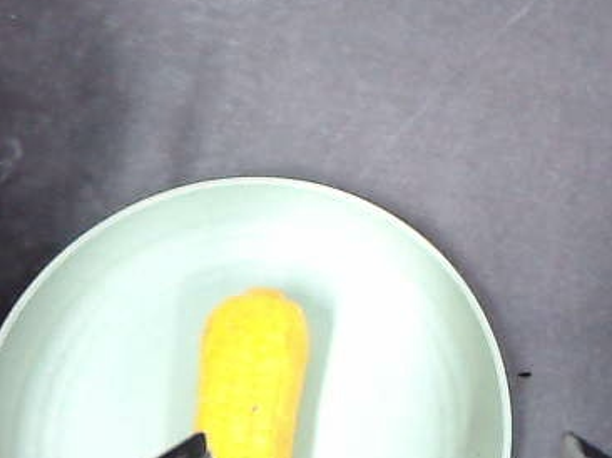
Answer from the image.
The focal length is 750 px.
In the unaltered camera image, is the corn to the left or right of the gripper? left
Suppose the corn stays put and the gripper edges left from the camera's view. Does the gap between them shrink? yes
